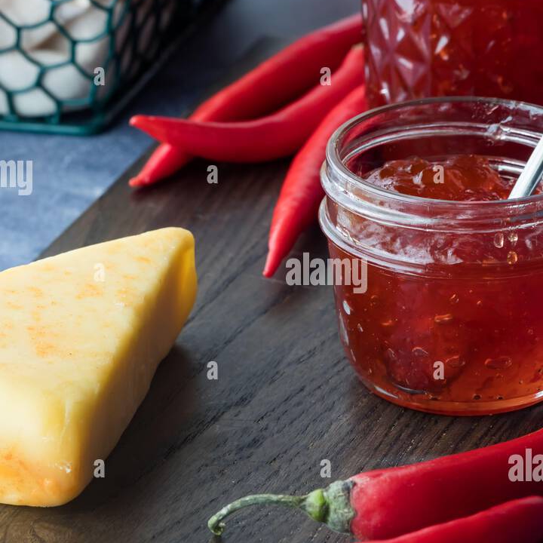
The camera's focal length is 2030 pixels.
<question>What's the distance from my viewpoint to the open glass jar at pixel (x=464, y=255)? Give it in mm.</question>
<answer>490 mm</answer>
